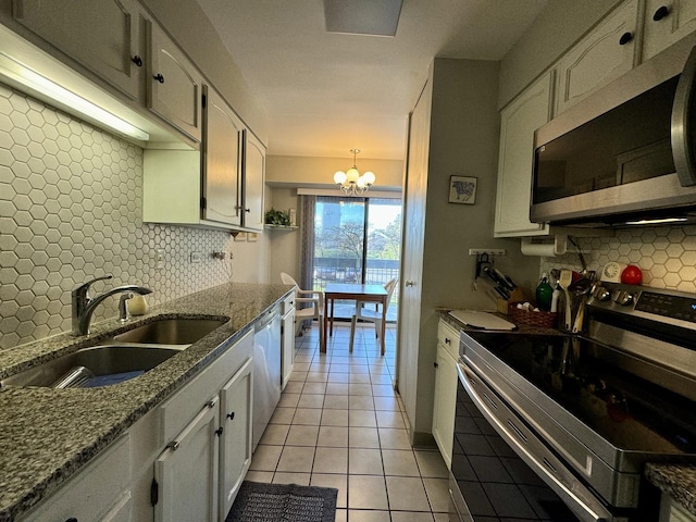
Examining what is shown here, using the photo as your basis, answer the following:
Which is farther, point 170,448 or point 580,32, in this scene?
point 580,32

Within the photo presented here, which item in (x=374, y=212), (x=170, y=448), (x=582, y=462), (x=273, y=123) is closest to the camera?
(x=582, y=462)

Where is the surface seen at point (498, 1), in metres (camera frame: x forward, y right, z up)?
(1.57, 0.73, 1.25)

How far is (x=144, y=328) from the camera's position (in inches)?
61.4

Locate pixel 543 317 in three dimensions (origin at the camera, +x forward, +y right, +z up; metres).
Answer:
(1.67, 1.00, -0.29)

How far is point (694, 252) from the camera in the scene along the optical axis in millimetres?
1128

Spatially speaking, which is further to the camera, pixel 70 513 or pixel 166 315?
pixel 166 315

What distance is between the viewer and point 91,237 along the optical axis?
1.39 metres

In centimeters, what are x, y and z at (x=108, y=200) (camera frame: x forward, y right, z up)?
(148, -109, 27)

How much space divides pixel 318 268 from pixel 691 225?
15.2ft

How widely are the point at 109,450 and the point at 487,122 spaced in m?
2.31

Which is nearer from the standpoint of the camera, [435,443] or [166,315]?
[166,315]

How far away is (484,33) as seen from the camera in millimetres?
1784

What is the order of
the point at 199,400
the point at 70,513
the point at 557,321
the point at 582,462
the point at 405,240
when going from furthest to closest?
1. the point at 405,240
2. the point at 557,321
3. the point at 199,400
4. the point at 582,462
5. the point at 70,513

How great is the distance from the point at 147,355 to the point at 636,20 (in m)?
2.12

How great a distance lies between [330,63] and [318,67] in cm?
11

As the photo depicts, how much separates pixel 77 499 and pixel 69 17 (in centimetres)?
113

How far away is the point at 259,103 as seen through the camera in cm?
282

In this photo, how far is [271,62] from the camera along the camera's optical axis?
7.16ft

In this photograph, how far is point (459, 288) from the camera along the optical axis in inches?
81.6

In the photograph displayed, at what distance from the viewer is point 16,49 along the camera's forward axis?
799 mm

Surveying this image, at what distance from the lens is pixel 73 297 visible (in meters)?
1.22

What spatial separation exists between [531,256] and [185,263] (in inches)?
89.2
